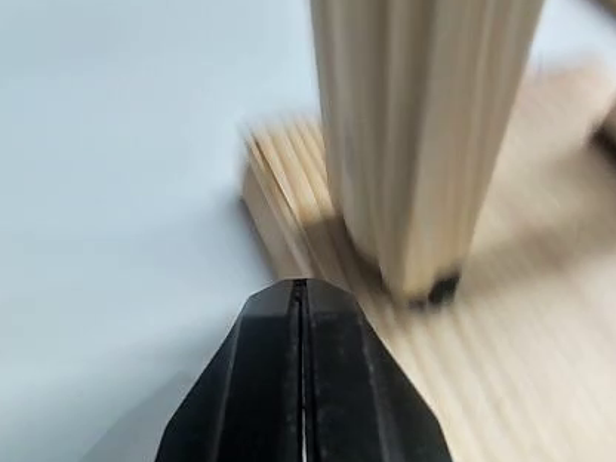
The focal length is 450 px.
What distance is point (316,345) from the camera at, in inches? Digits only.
2.7

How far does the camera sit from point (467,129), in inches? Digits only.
2.9

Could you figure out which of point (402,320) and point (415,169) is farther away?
point (402,320)

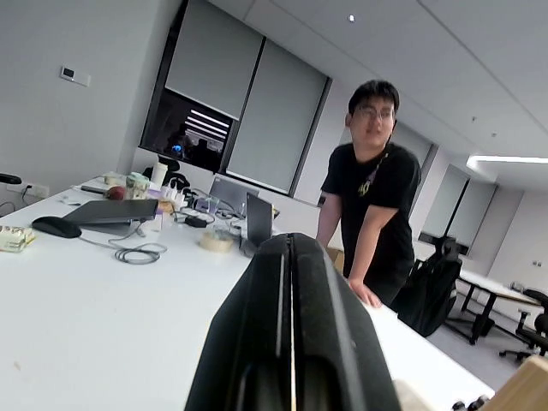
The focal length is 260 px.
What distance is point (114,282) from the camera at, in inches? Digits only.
20.6

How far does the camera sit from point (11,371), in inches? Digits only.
11.0

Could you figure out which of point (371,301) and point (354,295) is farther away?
point (371,301)

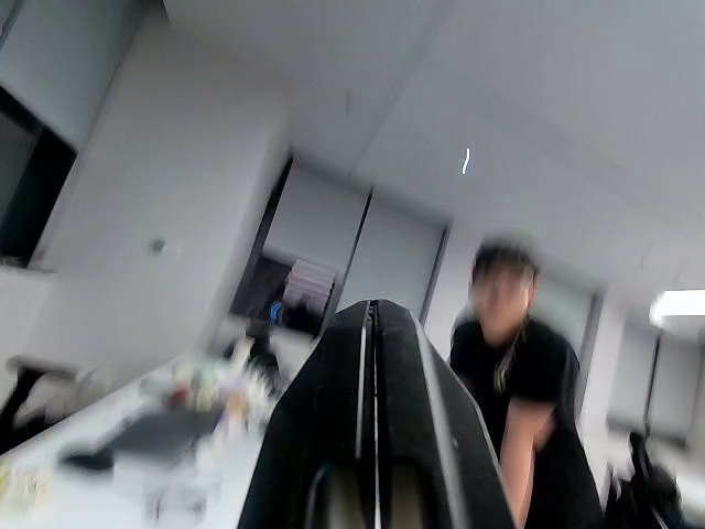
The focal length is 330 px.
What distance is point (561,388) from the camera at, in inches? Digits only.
34.4

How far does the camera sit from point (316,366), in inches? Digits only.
2.7

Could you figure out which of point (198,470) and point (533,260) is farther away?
point (533,260)

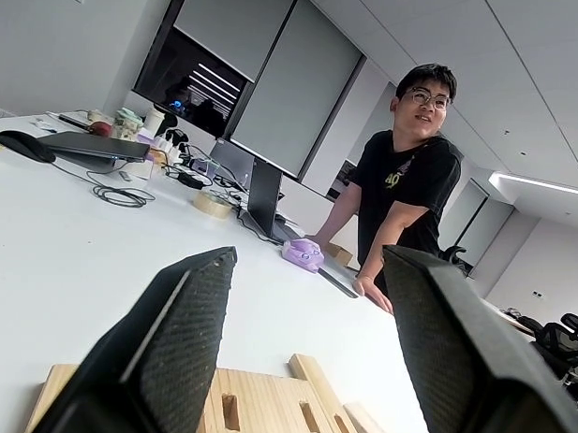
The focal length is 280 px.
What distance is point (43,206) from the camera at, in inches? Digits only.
17.9

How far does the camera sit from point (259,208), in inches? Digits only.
43.6

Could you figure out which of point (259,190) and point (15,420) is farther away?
point (259,190)

